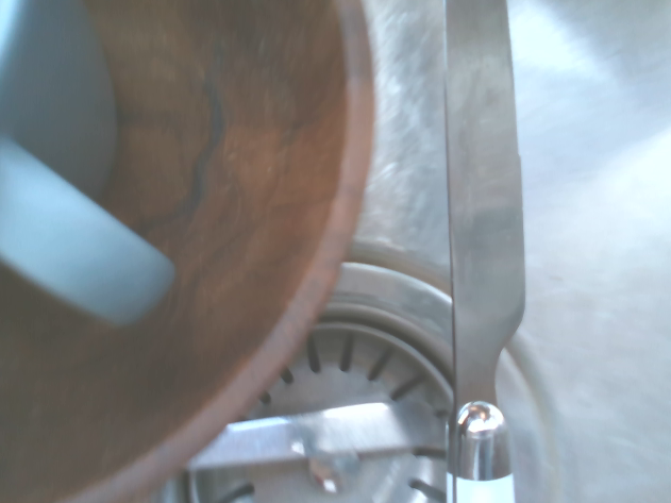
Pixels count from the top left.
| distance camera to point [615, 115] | 6.4 inches |
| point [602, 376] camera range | 6.3 inches |
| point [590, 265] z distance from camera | 6.3 inches |
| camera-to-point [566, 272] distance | 6.3 inches |
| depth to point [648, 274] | 6.3 inches |
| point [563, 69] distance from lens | 6.5 inches |
